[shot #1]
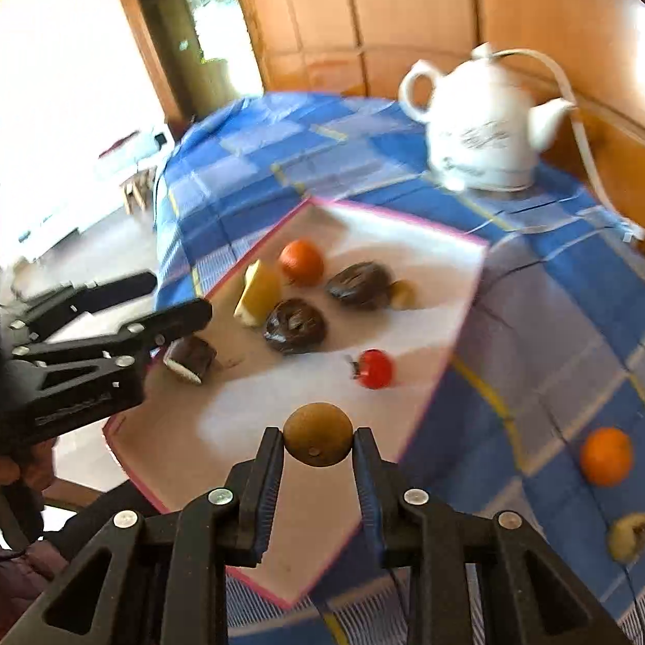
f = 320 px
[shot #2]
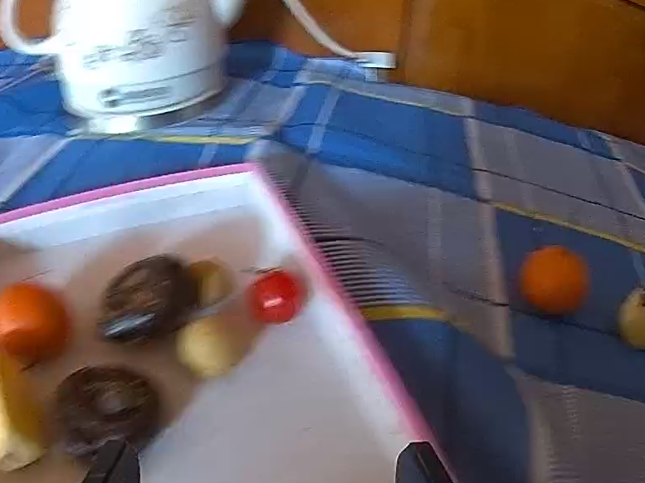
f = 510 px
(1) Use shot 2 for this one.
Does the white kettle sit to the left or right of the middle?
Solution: left
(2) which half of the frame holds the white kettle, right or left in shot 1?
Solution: right
